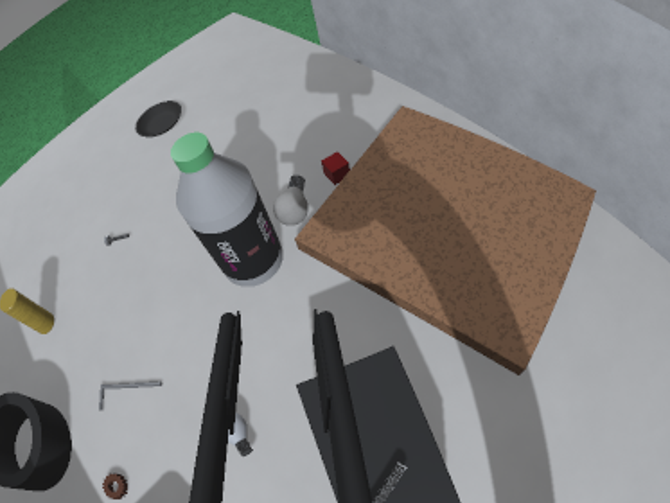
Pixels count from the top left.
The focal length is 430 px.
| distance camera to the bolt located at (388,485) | 0.225 meters |
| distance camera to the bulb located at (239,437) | 0.329 meters |
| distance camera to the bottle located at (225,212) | 0.322 meters |
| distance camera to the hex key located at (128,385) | 0.377 meters |
